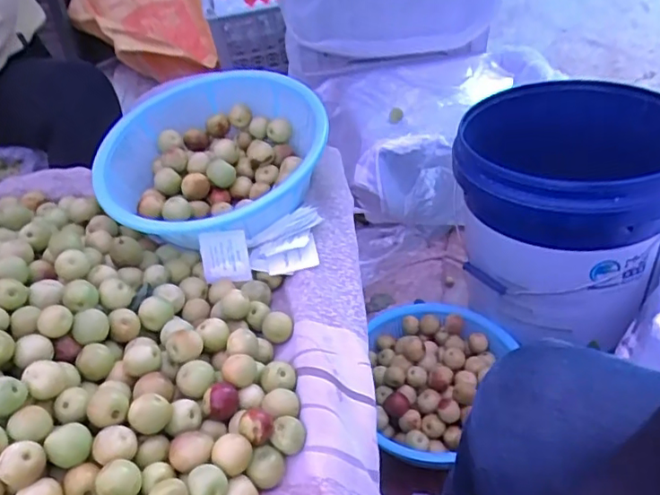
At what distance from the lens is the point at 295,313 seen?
1.849 ft

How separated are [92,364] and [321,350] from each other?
20.0cm

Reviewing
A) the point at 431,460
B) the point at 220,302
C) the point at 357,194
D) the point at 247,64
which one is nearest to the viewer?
the point at 220,302

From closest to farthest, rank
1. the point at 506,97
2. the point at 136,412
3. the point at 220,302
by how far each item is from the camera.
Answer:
the point at 136,412 < the point at 220,302 < the point at 506,97

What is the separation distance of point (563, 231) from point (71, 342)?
58.7cm

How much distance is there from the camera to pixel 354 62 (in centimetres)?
134.3

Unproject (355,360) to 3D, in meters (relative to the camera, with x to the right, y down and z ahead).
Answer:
(0.024, 0.107, 0.537)

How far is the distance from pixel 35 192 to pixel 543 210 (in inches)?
26.03

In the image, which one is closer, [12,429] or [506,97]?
[12,429]

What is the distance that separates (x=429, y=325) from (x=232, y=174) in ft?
1.47

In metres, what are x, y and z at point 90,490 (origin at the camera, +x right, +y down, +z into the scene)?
(-0.172, 0.175, 0.409)

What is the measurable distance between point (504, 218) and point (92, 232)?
0.52m

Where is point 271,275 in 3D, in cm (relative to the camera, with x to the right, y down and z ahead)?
(-6.3, 3.0, 61.1)

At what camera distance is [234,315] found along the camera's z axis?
1.850 ft

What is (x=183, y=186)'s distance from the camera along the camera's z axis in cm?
68.7

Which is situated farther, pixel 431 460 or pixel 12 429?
pixel 431 460

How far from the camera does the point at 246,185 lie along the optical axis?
707 mm

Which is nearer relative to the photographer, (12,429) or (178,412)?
(12,429)

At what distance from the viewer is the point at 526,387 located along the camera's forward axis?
15.59 inches

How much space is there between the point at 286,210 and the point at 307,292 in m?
0.11

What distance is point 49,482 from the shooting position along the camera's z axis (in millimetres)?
403

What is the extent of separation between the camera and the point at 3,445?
0.40m

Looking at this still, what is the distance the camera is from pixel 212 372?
19.43 inches
